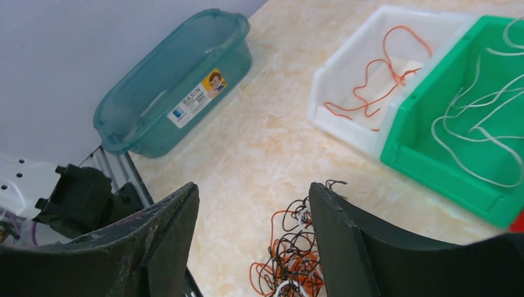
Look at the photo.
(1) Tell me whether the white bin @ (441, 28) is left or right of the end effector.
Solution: right
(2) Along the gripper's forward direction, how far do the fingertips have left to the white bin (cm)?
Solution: 23.1
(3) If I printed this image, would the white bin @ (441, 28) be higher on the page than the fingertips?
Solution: yes
